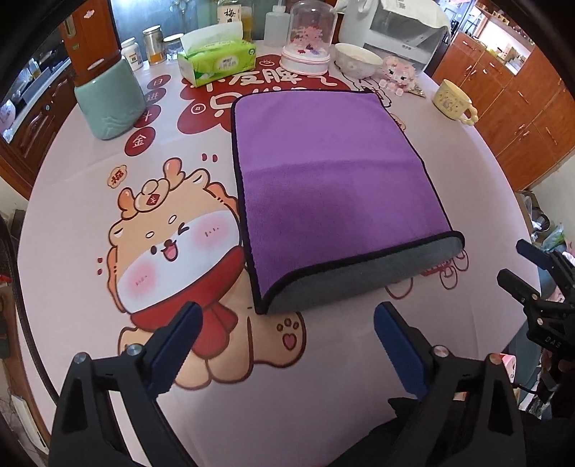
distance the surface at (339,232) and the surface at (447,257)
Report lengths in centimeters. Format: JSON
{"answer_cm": 16.3}
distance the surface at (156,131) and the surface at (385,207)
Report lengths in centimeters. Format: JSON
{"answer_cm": 35.6}
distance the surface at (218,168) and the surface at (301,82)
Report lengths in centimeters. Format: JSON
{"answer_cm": 26.4}
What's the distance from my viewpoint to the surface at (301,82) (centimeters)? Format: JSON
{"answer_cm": 34.7}
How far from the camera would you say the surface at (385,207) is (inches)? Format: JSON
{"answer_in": 10.3}
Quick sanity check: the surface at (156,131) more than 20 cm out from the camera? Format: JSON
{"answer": true}
